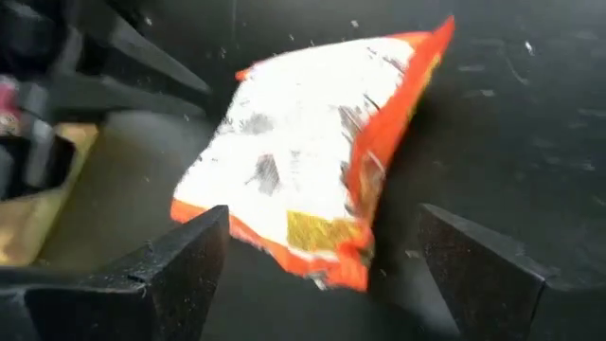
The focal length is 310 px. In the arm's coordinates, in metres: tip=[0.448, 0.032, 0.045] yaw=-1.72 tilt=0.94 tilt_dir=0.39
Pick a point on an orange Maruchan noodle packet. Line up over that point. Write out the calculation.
Orange Maruchan noodle packet: pixel (291, 165)
Where the gripper would land: (330, 222)
Error right in the image ≈ -0.015 m
Error up in the image ≈ 0.025 m
Image right, in the arm's axes = (cos(yaw), sin(yaw)) = (cos(-1.72), sin(-1.72)) = (-0.149, -0.989)
Image up, in the arm's axes = (-sin(yaw), cos(yaw)) = (0.989, -0.149)
Move = error right × image right + error up × image up = -0.015 × (-0.149, -0.989) + 0.025 × (0.989, -0.149) = (0.027, 0.011) m
Target = tip + move = (0.448, 0.032) + (0.027, 0.011) = (0.475, 0.043) m
Length of the move = √(0.027² + 0.011²) = 0.029 m
Already lined up (within 0.02 m)? 0.029 ≥ 0.02, so no
